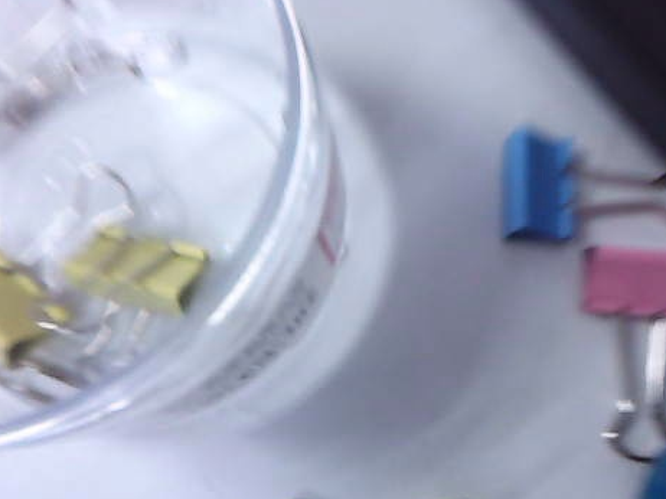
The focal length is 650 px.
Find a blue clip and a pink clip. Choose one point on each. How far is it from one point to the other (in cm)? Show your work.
Blue clip: pixel (541, 185), depth ≈ 15.6 cm
Pink clip: pixel (646, 283), depth ≈ 15.3 cm
Difference across the image ≈ 3.3 cm
Depth difference = 15.6 - 15.3 = 0.3 cm
Distance = sqrt(difference across the image^2 + depth difference^2) = sqrt(3.3^2 + 0.3^2) = 3.3 cm
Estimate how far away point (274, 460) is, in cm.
14.8
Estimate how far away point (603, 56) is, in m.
0.16
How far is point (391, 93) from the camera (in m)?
0.17
